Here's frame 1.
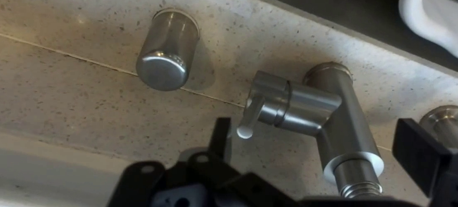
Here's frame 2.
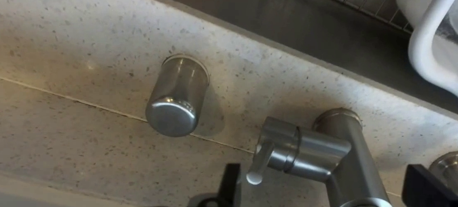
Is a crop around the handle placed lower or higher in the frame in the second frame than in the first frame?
Lower
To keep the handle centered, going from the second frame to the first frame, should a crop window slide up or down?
Up
